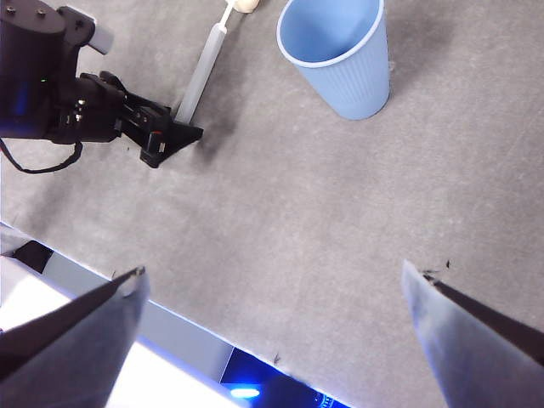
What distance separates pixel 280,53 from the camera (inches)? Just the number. 17.4
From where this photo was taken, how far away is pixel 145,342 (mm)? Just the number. 408
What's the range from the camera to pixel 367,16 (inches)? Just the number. 12.2
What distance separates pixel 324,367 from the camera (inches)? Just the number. 12.6
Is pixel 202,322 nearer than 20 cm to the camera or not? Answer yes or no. No.
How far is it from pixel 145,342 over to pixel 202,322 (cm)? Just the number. 7.9
